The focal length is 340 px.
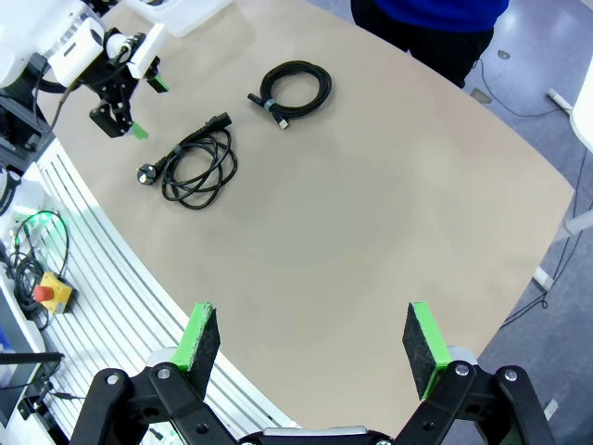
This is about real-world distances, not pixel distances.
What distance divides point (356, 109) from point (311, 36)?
20.0cm

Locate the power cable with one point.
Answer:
(195,163)

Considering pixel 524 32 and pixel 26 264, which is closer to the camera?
pixel 26 264

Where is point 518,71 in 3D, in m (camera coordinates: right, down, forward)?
(1.241, -0.882, 1.470)

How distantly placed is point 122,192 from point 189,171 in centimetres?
14.0

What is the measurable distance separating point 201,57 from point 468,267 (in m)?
0.63

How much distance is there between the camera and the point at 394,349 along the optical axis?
0.44 metres

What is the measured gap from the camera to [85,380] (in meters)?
0.63

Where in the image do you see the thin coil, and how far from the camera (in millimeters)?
(296, 87), 566 millimeters

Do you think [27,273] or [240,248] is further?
[27,273]

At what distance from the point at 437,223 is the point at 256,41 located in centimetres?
49.2

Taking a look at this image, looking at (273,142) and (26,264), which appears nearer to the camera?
(273,142)

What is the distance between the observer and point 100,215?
0.72 meters

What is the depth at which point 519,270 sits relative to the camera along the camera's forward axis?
1.459 ft

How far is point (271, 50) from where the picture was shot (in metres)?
0.60

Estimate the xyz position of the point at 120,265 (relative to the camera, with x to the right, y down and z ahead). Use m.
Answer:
(-0.398, 0.083, 0.686)

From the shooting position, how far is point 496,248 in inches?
18.02

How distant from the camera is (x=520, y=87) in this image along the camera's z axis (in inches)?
56.89

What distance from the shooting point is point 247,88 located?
1.899 feet
